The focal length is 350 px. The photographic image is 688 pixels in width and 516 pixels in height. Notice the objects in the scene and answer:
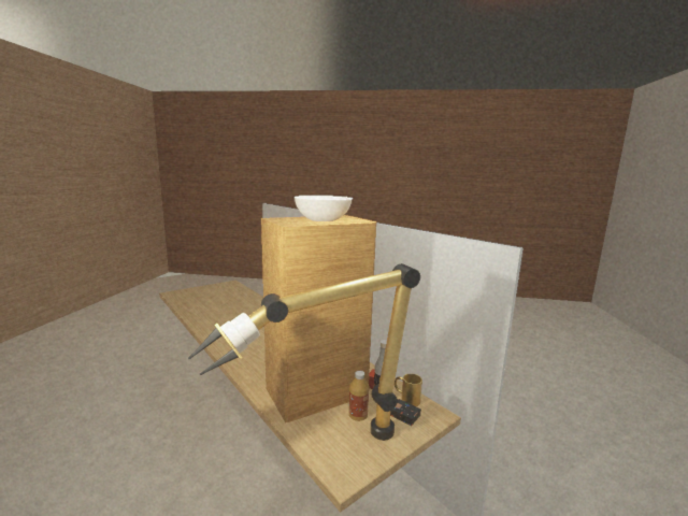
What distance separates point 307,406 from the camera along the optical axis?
3.857 ft

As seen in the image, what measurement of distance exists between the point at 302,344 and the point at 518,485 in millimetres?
1469

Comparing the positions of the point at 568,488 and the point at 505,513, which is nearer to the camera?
the point at 505,513

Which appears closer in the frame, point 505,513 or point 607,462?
point 505,513

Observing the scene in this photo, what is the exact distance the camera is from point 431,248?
59.14 inches

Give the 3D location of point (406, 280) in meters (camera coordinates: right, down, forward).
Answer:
(0.177, 0.062, 0.983)

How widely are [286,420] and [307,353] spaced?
0.789 ft

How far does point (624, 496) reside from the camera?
5.593ft

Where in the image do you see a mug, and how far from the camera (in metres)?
(409, 389), 1.234 metres

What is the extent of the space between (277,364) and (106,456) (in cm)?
142.9

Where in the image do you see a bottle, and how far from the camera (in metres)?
(358, 398), 1.146 metres

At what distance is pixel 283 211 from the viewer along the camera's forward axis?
2.45 meters

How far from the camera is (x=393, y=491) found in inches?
66.66

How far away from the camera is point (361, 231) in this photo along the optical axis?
3.706ft

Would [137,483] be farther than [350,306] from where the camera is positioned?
Yes

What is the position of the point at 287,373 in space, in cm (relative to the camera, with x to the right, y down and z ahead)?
(-17.9, 36.6, 110.8)

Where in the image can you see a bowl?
(323, 208)

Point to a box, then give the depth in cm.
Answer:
(405,412), 117.4 cm

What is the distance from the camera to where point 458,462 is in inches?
60.39

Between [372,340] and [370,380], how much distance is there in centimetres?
54.6

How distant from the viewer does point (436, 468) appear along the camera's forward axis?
1635mm
